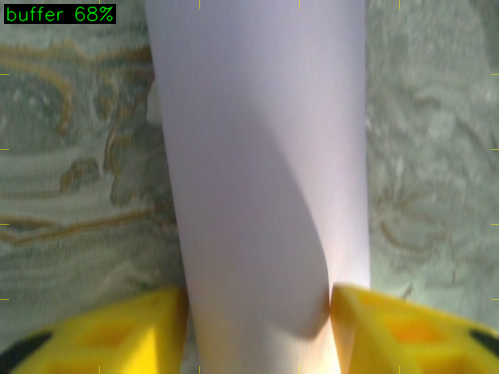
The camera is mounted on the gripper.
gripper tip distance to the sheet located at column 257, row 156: 4.4 cm
